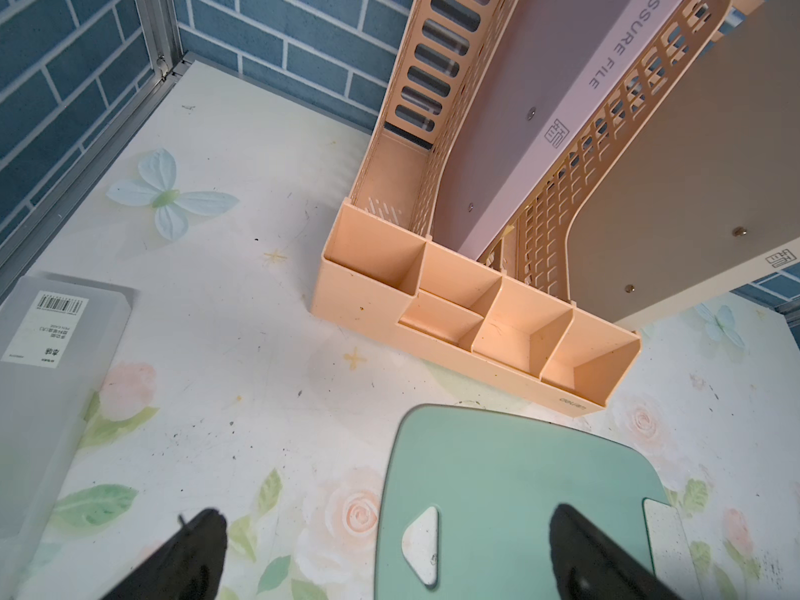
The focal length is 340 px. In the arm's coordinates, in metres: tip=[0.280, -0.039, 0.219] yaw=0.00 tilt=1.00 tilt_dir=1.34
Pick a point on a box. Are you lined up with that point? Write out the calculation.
Box: pixel (21, 390)
Spot straight below the gripper: (299, 513)
Gap right in the picture: about -0.202 m
Gap up in the picture: about 0.071 m
Picture right, in the arm's axes = (cos(yaw), sin(yaw)) = (cos(0.00), sin(0.00)) = (1.000, 0.000)
Picture up, in the arm's axes = (-sin(yaw), cos(yaw)) = (0.000, 1.000)
Move = gap right * picture right + gap up * picture up = -0.202 * (1.000, 0.000) + 0.071 * (0.000, 1.000) = (-0.202, 0.071) m
Goal = tip + move = (0.280, -0.039) + (-0.202, 0.071) = (0.078, 0.032) m
Length of the move = sqrt((-0.202)^2 + 0.071^2) = 0.214 m
Lined up (within 0.02 m)? 0.214 >= 0.02, so no
